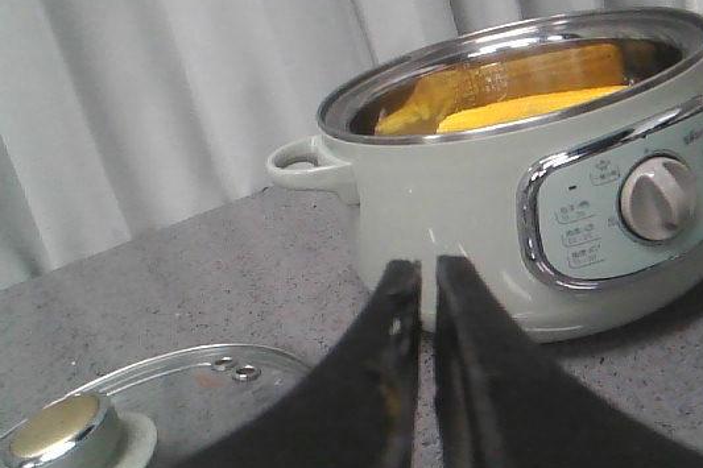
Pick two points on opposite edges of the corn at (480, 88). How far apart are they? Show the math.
Physical size ~ 16.6 cm
Endpoints: (395, 111), (620, 52)
Size in the image = sqrt((620 - 395)**2 + (111 - 52)**2) = 233 px
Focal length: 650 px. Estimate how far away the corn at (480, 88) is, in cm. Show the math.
Depth = focal length * physical size / size in the image = 650 * 16.6 / 233 = 46.3 cm
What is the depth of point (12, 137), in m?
0.598
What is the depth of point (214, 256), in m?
0.577
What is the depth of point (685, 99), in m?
0.314
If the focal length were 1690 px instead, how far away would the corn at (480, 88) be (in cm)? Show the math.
Depth = focal length * physical size / size in the image = 1690 * 16.6 / 233 = 120.4 cm
